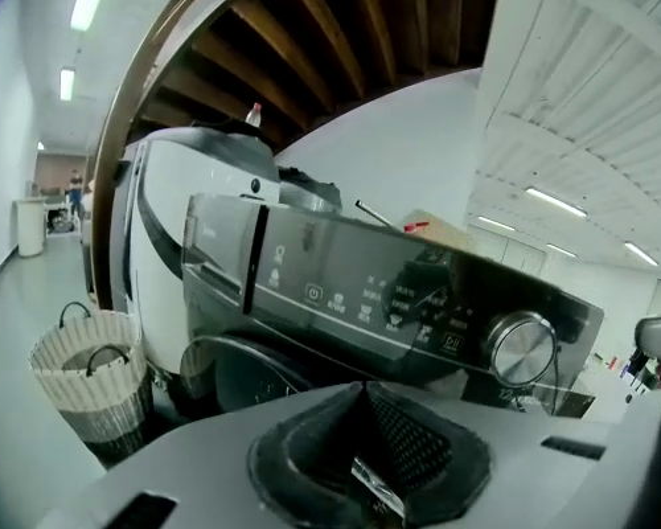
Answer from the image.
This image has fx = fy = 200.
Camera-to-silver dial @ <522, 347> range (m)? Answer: 0.11 m
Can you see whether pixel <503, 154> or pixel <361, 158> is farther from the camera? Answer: pixel <503, 154>
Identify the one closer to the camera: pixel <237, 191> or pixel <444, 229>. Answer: pixel <237, 191>
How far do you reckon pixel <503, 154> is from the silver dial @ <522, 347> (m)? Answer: 3.56 m
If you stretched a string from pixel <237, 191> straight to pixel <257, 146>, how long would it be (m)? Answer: 0.19 m
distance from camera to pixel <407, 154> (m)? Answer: 1.42 m
